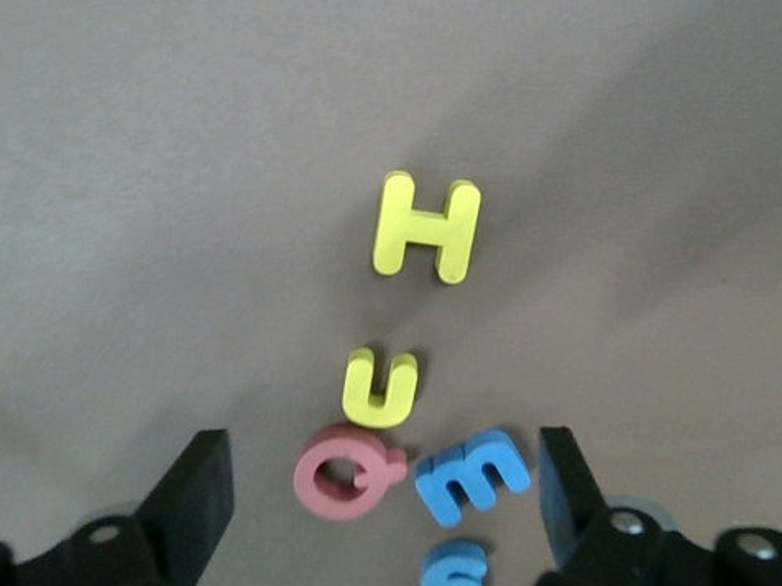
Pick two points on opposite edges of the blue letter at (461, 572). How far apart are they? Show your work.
Real size ≈ 2.4 cm
Edges: (421, 572), (487, 572)
Size in pixels = 487 − 421 = 66 px
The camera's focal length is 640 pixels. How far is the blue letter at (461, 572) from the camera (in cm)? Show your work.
Depth = focal length × real size / size in pixels = 640 × 2.4 / 66 = 23.3 cm
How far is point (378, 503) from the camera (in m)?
0.229
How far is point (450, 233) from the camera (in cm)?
19.6
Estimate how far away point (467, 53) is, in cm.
19.1
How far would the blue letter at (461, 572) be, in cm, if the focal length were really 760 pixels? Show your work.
Depth = focal length × real size / size in pixels = 760 × 2.4 / 66 = 27.6 cm
